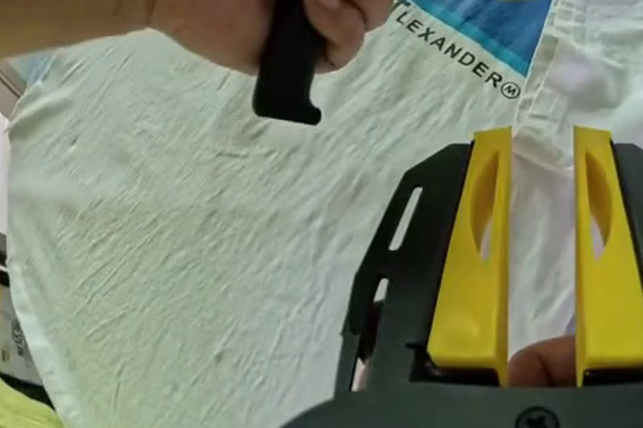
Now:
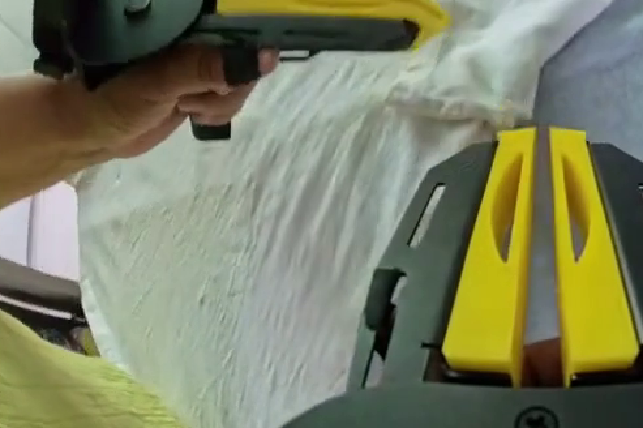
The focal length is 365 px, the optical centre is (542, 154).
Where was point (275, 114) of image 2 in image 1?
[349, 141]
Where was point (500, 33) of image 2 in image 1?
[628, 116]
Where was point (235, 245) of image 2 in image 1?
[285, 302]
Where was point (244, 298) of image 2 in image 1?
[302, 370]
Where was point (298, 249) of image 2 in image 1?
hidden
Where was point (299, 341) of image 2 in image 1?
hidden
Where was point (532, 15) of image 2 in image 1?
out of view
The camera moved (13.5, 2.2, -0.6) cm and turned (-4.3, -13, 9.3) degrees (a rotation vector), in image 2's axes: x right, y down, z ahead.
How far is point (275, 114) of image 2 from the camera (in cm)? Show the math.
Match in image 1: (349, 141)
Lens distortion: too large to triangulate
Depth ~ 23.7 cm
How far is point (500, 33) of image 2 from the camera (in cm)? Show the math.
Match in image 1: (628, 116)
Lens distortion: small
Corrected for the turn = (628, 116) rotated by (4.3, 13, -9.3) degrees = (713, 62)
Shift in x = 713 - 500 = 213 px
Pixels from centre = 713 - 542 = 171 px
Depth = (focal length * move right - pixels from centre * move ahead) / shift = (365 * 13.5 - 171 * (-0.6)) / 213 = (4927.5 - (-102.6)) / 213 = 5030.1 / 213 = 23.6 cm
